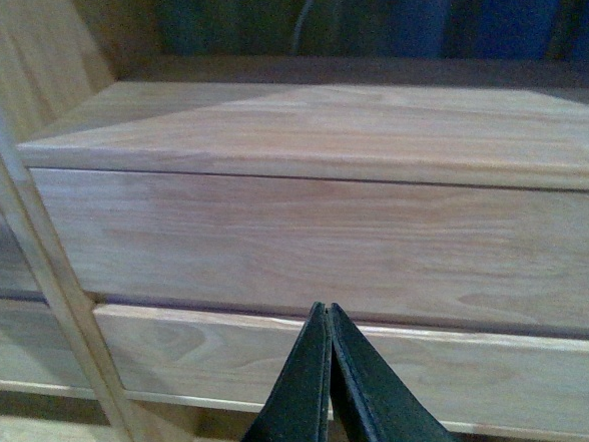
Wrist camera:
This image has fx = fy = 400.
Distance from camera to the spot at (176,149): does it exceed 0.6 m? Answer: no
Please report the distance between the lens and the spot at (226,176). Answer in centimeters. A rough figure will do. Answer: I'd estimate 29 cm.
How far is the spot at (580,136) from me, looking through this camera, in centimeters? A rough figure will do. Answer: I'd say 30 cm.
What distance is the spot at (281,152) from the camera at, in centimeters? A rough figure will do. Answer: Around 28 cm.
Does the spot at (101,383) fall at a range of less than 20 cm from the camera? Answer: no
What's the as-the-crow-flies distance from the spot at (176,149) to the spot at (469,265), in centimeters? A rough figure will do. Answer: About 24 cm apart.
